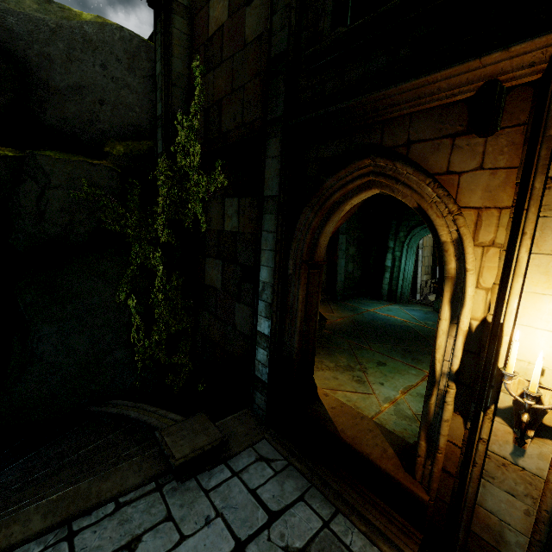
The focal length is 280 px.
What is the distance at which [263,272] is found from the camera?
5.26 metres

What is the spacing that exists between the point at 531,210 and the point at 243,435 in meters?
5.32

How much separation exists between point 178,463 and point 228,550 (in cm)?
126

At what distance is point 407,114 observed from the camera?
3275 millimetres

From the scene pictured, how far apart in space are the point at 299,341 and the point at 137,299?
534 centimetres

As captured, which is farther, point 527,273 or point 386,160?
point 386,160

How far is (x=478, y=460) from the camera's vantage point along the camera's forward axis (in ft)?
9.16

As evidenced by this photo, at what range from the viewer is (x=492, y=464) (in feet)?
8.95

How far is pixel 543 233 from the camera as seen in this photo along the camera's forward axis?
234cm

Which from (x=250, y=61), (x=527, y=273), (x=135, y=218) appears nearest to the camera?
(x=527, y=273)

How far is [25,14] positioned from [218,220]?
320 inches

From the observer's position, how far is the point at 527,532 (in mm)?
2562

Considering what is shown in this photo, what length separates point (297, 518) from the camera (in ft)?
12.4

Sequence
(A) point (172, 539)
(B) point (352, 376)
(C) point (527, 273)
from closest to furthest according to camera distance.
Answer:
1. (C) point (527, 273)
2. (A) point (172, 539)
3. (B) point (352, 376)

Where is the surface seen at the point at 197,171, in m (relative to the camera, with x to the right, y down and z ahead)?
(-1.95, -2.62, 6.91)

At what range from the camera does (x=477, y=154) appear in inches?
110

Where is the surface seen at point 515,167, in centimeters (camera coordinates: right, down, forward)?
(224, -101, 259)

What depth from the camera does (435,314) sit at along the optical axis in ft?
43.9

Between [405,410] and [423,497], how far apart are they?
9.15 feet

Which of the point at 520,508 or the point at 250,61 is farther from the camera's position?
the point at 250,61

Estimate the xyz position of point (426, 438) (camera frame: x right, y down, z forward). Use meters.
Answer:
(1.85, 2.00, 3.40)

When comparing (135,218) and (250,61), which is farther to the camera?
(135,218)

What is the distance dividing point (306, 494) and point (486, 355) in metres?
3.28
